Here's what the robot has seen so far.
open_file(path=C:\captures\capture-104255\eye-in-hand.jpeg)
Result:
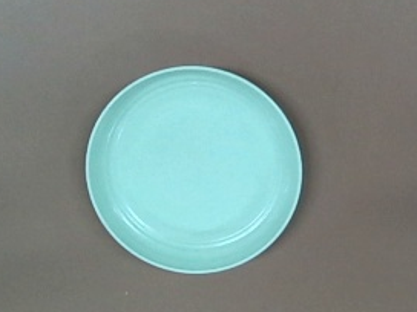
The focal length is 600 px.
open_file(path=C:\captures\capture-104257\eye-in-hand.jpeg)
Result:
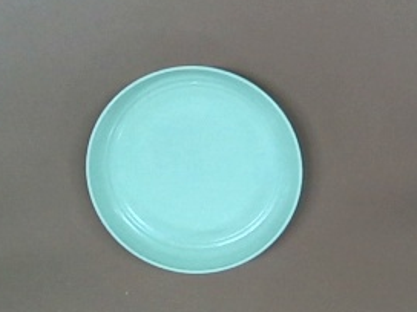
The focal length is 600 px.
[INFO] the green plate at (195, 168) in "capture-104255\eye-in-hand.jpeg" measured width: 20.1 centimeters
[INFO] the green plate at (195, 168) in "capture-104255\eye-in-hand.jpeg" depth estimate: 56.6 centimeters
